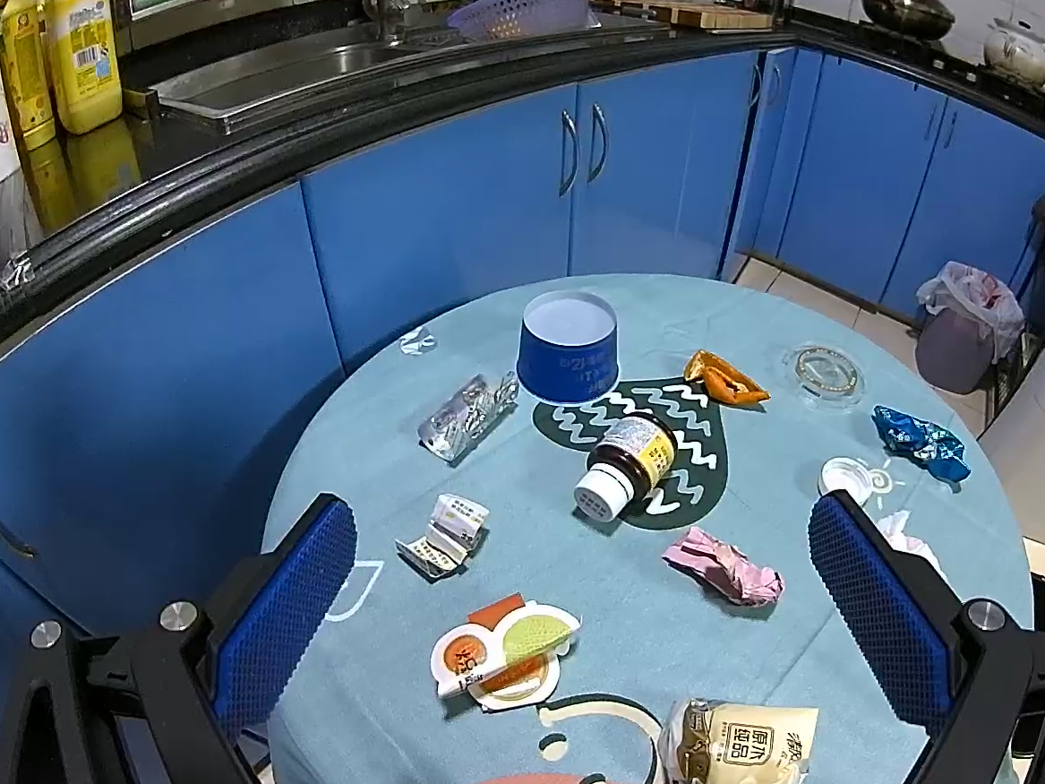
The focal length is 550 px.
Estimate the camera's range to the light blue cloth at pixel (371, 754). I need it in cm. 21 cm.
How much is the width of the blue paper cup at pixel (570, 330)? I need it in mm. Maybe 70 mm.
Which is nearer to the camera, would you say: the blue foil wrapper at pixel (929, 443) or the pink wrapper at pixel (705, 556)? Closer: the pink wrapper
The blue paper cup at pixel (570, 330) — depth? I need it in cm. I'd say 40 cm.
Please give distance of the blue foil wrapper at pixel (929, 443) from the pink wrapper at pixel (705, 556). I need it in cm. 21 cm or so.
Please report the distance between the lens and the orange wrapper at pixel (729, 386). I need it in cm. Looks like 43 cm.
